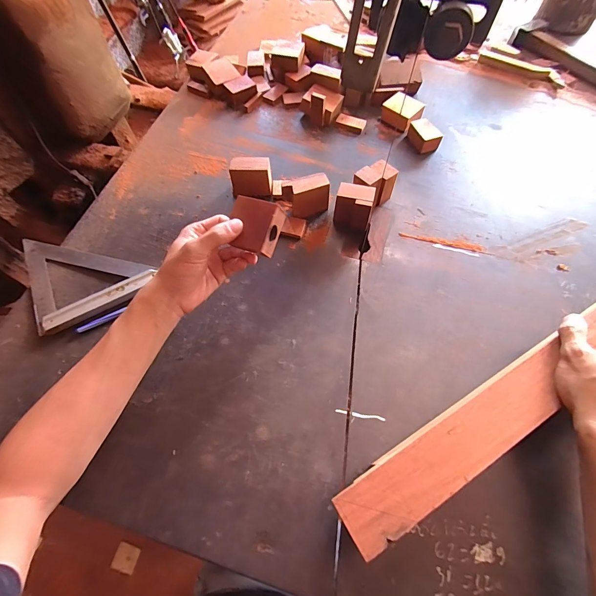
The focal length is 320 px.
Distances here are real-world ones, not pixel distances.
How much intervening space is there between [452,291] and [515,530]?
279mm

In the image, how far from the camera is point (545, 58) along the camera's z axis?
69.4cm

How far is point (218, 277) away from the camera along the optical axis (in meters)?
0.421

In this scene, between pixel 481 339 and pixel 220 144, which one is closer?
pixel 481 339

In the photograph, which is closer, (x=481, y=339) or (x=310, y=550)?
(x=310, y=550)

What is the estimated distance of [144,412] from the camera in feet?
1.289

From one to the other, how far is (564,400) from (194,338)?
1.403 feet

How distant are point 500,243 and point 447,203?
0.341 ft

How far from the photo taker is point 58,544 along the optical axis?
999 mm

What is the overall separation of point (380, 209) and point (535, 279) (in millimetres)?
245

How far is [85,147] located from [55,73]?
13.8cm

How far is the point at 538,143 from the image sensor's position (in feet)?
1.943

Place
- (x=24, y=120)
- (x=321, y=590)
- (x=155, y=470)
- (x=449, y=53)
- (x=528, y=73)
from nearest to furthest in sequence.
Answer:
(x=449, y=53) → (x=321, y=590) → (x=155, y=470) → (x=24, y=120) → (x=528, y=73)

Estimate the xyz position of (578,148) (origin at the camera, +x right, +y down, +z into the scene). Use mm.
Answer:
(505, -269, 583)

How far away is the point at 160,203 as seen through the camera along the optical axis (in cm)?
54.0

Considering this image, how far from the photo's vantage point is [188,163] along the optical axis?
1.906 ft

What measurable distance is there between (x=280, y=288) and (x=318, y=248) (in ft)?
0.298

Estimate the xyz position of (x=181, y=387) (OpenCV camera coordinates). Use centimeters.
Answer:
(-14.6, 11.2, 40.6)

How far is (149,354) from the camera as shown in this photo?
1.222 feet

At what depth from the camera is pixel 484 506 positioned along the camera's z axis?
0.346 m

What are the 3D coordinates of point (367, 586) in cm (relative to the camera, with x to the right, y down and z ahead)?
(6.9, 28.5, 32.0)

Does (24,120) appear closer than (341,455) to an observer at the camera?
No

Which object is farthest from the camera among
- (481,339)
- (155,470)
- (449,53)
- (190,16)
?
(190,16)
